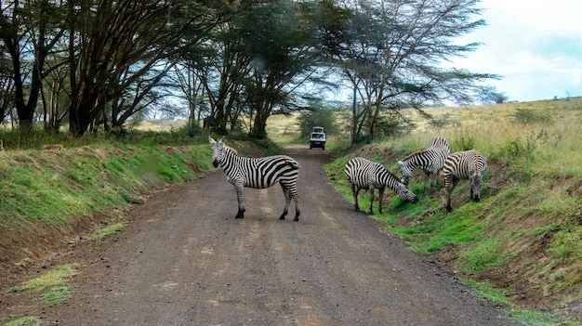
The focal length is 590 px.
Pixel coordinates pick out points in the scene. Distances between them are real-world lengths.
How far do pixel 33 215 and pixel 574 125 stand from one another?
1401 centimetres

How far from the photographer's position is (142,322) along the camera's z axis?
5941 mm

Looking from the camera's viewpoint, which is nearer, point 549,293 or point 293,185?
point 549,293

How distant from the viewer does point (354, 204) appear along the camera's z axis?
54.4 ft

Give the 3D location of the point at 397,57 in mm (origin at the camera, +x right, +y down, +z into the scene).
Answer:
(6203, -6176, 34188)

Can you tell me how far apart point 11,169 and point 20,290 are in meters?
4.51

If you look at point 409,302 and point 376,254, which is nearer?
point 409,302

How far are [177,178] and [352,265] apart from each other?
1259cm

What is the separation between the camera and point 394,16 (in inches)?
1284

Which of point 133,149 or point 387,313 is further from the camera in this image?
point 133,149

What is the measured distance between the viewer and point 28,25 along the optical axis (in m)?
20.8

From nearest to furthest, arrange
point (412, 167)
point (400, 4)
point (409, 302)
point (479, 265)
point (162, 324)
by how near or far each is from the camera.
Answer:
point (162, 324), point (409, 302), point (479, 265), point (412, 167), point (400, 4)

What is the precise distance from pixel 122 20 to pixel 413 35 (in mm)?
17838

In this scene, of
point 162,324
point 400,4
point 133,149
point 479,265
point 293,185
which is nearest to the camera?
point 162,324

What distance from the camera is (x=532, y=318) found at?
6.77 m

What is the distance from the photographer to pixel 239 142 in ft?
120

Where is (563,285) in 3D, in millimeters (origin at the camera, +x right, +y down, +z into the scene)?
(3434, 1544, 7383)

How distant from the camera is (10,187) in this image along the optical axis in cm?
1049

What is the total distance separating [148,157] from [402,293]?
14.3 m

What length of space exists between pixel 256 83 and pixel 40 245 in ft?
105

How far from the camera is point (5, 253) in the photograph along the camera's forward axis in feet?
28.2

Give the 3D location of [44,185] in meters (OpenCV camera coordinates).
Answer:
(-4.92, 0.45, 11.70)

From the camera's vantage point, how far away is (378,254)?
1014 centimetres
